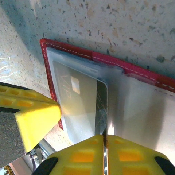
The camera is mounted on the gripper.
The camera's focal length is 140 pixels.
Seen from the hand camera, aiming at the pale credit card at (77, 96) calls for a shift up.
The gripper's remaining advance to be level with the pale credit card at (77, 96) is 22 mm.
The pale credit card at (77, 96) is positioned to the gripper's left.
